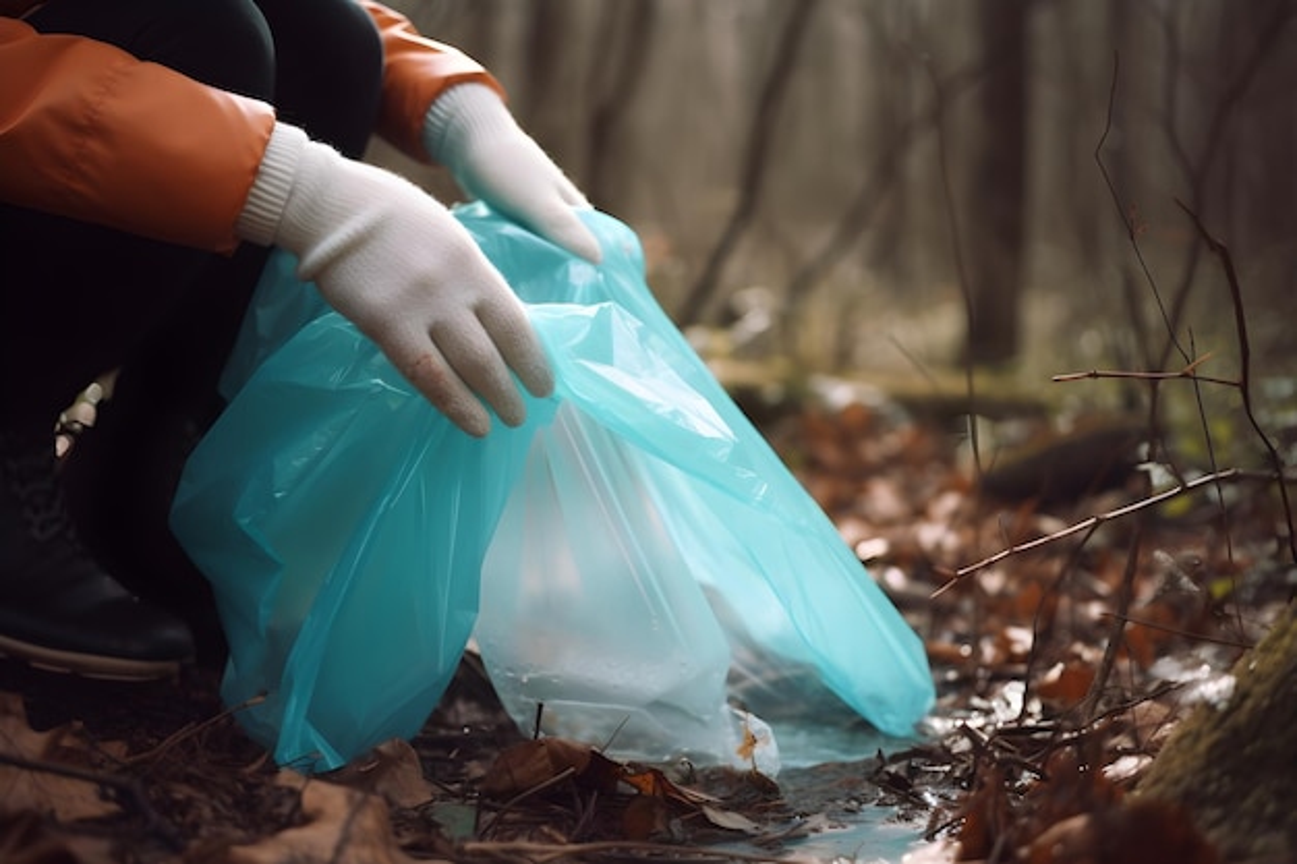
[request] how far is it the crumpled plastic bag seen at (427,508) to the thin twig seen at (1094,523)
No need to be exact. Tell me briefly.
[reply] I get 0.4 metres.
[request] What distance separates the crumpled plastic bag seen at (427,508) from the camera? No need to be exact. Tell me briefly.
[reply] About 1.3 metres from the camera.
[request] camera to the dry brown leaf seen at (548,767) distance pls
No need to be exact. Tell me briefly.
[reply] 1.2 metres, roughly.
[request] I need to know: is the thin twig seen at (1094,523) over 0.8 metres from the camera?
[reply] Yes.
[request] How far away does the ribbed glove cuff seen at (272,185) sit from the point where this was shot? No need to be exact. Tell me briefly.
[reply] It's 1.2 metres away.
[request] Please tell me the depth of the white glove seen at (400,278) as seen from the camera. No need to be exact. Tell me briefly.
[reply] The depth is 1.2 metres.
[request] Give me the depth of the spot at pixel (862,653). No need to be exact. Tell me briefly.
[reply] It's 1.4 metres away.
